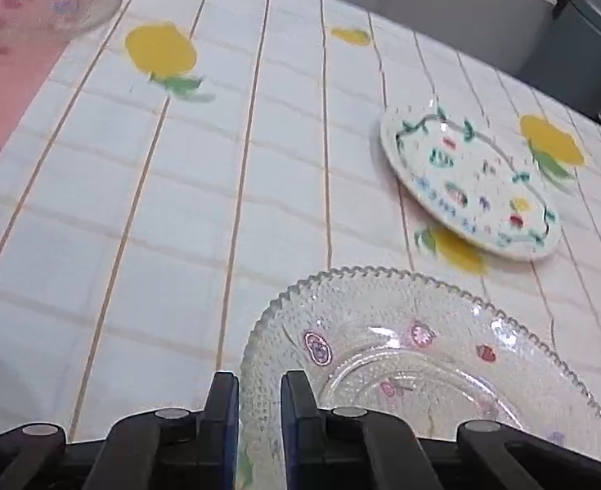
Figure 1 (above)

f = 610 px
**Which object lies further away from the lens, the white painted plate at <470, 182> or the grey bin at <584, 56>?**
The grey bin

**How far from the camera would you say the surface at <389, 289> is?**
About 21.1 cm

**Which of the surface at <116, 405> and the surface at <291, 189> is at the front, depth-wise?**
The surface at <116, 405>

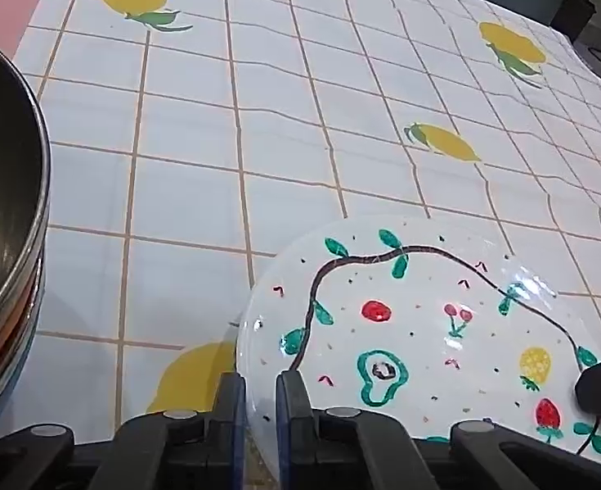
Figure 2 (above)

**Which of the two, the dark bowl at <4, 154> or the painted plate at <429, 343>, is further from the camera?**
The painted plate

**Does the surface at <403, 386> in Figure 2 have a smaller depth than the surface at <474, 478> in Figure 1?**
No

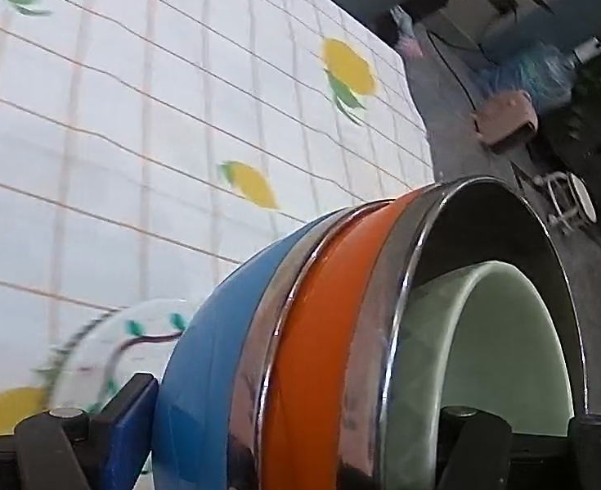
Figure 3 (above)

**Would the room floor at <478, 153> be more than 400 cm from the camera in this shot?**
No

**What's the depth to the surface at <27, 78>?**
About 28.4 cm

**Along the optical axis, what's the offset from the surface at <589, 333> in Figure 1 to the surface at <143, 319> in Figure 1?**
About -12.0 cm

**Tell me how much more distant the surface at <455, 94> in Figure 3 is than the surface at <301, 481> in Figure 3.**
About 209.7 cm

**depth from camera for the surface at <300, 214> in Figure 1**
About 31.5 cm

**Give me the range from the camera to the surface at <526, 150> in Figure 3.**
About 268.3 cm

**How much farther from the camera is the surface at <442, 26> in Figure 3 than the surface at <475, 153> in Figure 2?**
192.7 cm

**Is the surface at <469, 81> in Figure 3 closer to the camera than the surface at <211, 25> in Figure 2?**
No

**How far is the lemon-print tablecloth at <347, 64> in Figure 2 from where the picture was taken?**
About 38.1 cm

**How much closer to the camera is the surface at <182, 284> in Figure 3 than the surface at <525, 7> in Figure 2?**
110.9 cm

